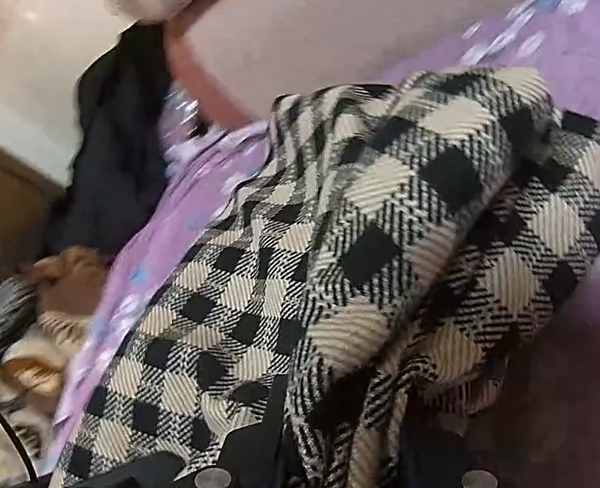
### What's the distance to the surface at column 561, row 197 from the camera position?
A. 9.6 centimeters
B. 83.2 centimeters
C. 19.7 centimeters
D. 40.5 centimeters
A. 9.6 centimeters

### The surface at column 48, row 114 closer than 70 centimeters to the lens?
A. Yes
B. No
B. No

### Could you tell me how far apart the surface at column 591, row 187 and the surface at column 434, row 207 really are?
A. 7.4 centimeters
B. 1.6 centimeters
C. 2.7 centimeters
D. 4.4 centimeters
D. 4.4 centimeters

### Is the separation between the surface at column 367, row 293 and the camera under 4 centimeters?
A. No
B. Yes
A. No

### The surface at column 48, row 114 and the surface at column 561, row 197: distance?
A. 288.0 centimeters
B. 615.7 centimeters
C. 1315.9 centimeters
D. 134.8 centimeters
D. 134.8 centimeters

